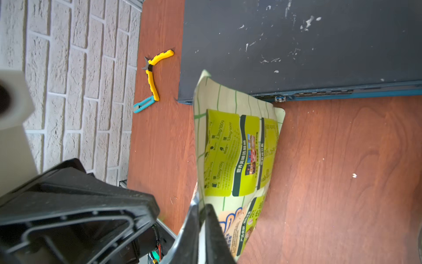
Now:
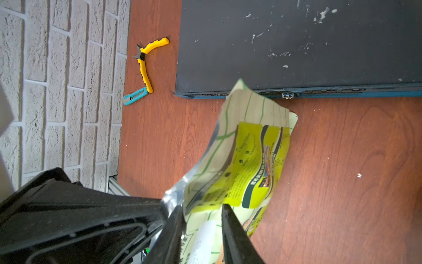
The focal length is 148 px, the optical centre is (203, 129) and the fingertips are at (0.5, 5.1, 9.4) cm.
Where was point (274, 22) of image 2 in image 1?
[265, 31]
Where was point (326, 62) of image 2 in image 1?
[313, 66]
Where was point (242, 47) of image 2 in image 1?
[237, 55]
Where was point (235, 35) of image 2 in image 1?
[231, 44]
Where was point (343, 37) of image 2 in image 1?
[328, 42]
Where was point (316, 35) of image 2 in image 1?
[303, 42]
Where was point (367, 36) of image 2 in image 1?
[350, 40]
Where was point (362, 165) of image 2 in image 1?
[356, 165]
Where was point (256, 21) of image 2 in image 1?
[249, 31]
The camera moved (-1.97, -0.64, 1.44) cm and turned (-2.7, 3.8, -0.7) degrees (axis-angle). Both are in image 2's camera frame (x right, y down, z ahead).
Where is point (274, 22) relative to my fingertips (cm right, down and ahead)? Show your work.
Match in image 1: (265, 31)
Lens distortion: small
Without the rotation = (265, 31) rotated by (2.7, -3.8, 0.7) degrees = (257, 24)
Disparity in x = 257 - 274 = -17 px
Pixels from centre = 257 - 203 = 54 px
Depth = (focal length * move right - pixels from centre * move ahead) / disparity = (148 * (-1.97) - 54 * 1.44) / (-17) = (-291.56 - 77.76) / (-17) = -369.32 / (-17) = 21.7 cm
Right of the camera ≈ 10.5 cm
Down from the camera ≈ -14.6 cm
From the fingertips = (right, down, depth) - fingertips = (10.5, -14.6, 21.7) - (0.5, 5.1, 9.4) = (10.0, -19.7, 12.3) cm
Would the fingertips close on that exact spot? no
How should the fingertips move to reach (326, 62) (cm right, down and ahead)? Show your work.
Match in image 1: (313, 66)
Lens distortion: small
Without the rotation = (313, 66) rotated by (2.7, -3.8, 0.7) degrees = (301, 62)
Disparity in x = 301 - 326 = -25 px
Pixels from centre = 301 - 203 = 98 px
Depth = (focal length * move right - pixels from centre * move ahead) / disparity = (148 * (-1.97) - 98 * 1.44) / (-25) = (-291.56 - 141.12) / (-25) = -432.68 / (-25) = 17.3 cm
Right of the camera ≈ 14.5 cm
Down from the camera ≈ -7.4 cm
From the fingertips = (right, down, depth) - fingertips = (14.5, -7.4, 17.3) - (0.5, 5.1, 9.4) = (14.0, -12.5, 7.9) cm
Would the fingertips close on that exact spot? no
